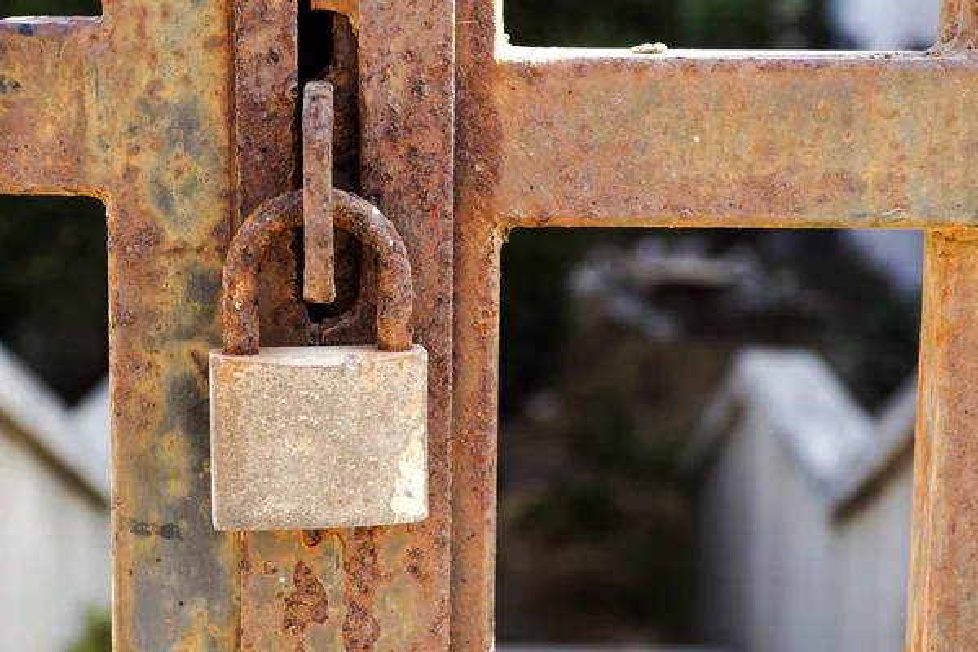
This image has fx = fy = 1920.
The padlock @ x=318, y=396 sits 0.437 metres from the camera.
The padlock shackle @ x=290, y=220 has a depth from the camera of 0.444 metres.
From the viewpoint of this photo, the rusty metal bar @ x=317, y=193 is 0.435 metres away.
